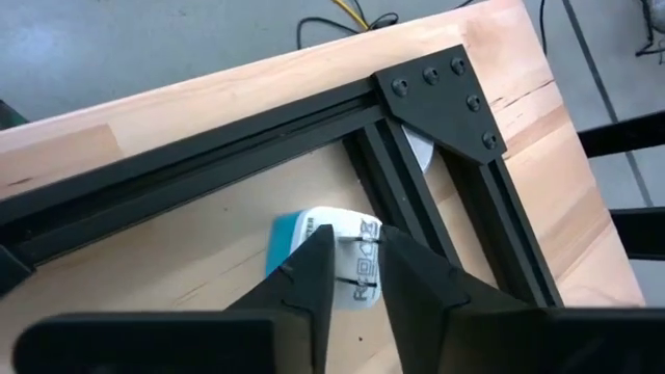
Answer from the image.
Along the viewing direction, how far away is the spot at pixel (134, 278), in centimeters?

11.8

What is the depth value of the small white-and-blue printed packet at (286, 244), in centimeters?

12.5

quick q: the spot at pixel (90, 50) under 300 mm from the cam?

Nope

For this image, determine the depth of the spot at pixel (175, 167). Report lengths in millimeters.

114

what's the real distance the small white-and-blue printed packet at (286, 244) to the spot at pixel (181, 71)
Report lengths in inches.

34.6

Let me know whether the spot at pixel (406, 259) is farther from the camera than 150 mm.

Nope

